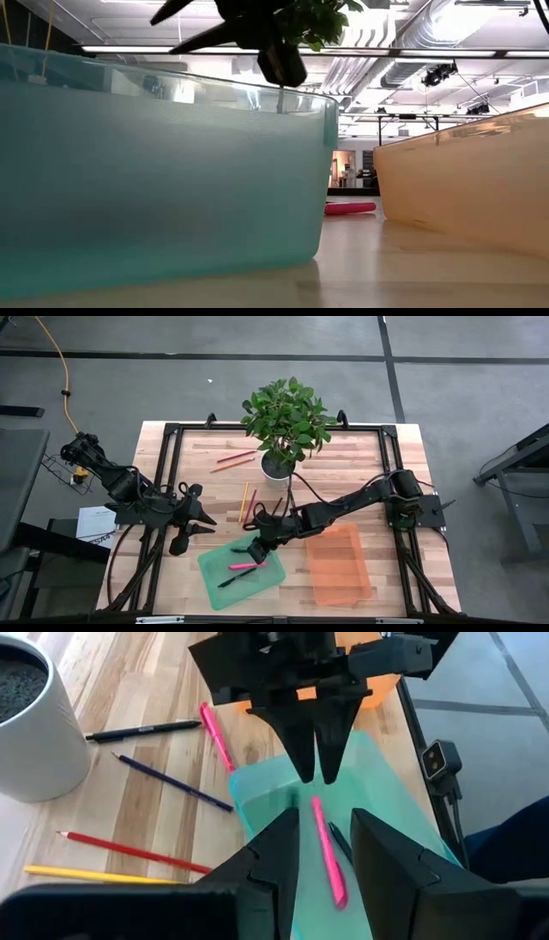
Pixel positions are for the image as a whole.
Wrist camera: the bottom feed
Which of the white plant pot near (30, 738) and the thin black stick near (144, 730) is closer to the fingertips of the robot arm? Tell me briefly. The white plant pot is nearer.
